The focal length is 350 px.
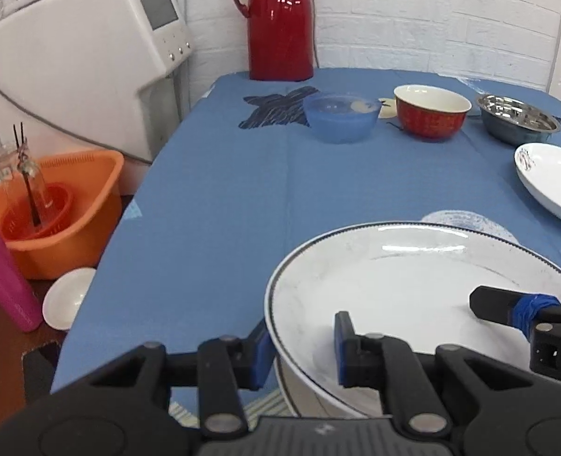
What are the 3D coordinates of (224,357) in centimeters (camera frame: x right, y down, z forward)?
(-1.6, 3.5, 9.1)

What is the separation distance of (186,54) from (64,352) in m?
0.621

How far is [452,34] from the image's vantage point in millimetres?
678

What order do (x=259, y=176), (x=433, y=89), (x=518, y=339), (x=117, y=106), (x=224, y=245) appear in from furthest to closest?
(x=117, y=106)
(x=433, y=89)
(x=259, y=176)
(x=224, y=245)
(x=518, y=339)

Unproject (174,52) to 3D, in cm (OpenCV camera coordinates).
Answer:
(-21.2, -33.3, 59.0)

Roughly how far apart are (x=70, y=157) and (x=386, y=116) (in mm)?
614

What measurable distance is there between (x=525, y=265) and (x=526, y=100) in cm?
68.0

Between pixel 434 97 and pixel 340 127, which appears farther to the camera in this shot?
pixel 434 97

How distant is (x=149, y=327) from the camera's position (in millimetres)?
229

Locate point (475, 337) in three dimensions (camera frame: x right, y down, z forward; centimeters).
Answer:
(10.0, 5.7, 15.4)

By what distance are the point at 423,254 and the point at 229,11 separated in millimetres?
720

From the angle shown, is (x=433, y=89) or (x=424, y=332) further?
(x=433, y=89)

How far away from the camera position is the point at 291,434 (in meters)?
0.056

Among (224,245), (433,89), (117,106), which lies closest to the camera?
(224,245)

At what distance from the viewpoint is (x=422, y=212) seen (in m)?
0.310

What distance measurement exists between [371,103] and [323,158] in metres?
0.115

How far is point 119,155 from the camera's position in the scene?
0.605 meters

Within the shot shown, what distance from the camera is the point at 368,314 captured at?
172 millimetres

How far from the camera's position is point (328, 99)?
46.1 centimetres

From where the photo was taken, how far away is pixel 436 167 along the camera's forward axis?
371mm

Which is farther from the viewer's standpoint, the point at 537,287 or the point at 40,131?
the point at 40,131

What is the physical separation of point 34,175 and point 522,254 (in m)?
0.699

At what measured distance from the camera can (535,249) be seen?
25.8cm
